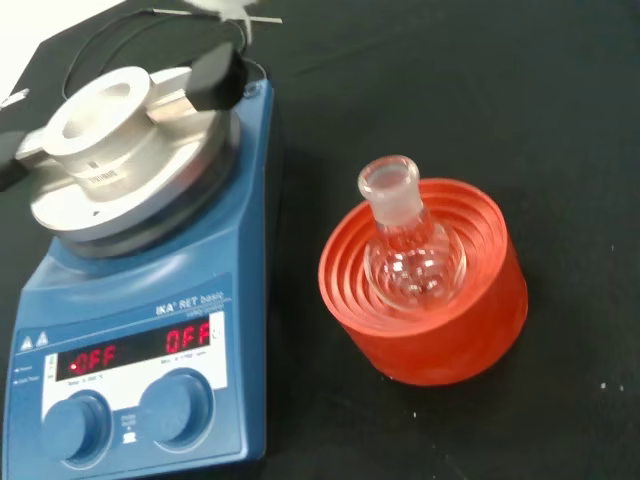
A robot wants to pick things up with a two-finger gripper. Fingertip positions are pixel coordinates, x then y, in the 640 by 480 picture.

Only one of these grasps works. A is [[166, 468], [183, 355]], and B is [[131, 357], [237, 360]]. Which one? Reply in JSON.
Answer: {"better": "A", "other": "misses"}

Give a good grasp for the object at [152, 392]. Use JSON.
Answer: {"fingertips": [[160, 465], [188, 357]]}

